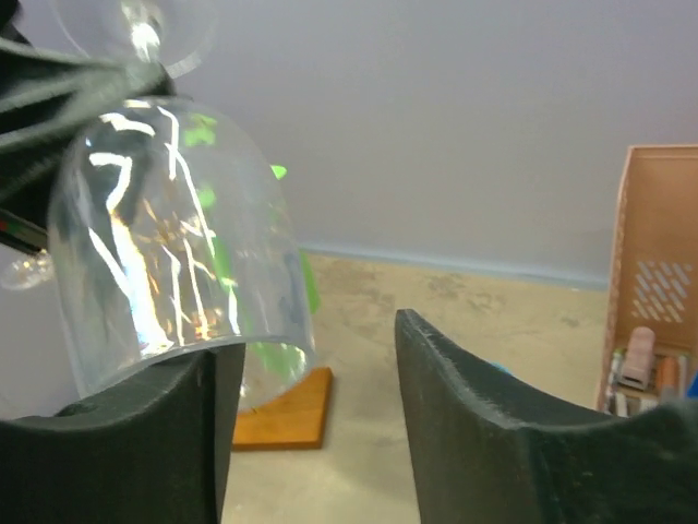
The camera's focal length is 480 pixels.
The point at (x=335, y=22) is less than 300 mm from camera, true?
No

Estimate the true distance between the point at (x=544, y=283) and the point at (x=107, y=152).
708 mm

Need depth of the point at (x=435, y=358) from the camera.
102 mm

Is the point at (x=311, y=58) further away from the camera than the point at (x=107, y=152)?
Yes

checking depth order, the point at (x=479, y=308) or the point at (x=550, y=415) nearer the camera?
The point at (x=550, y=415)

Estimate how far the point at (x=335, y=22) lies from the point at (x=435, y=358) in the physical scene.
680 mm

